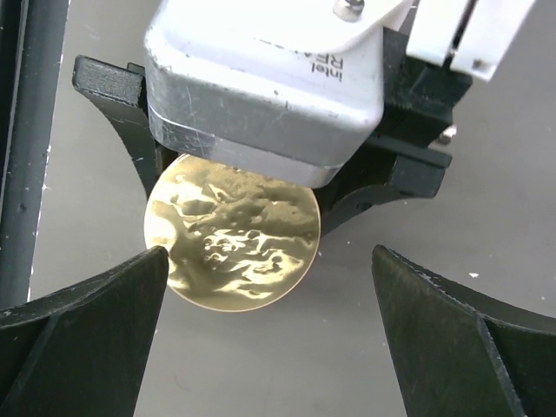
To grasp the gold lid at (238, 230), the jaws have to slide left.
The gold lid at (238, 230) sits 6.2 inches from the camera.
